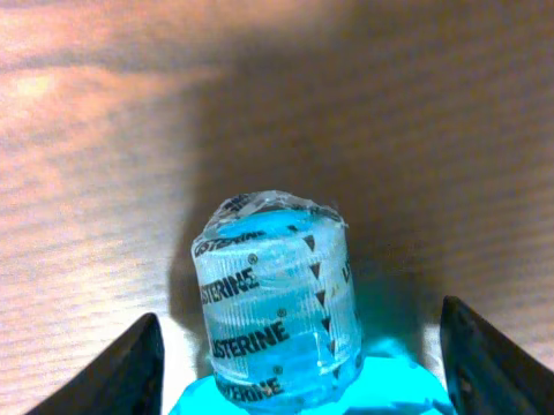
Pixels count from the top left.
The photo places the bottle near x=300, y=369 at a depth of 74 mm.
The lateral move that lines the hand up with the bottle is 2 mm to the right.
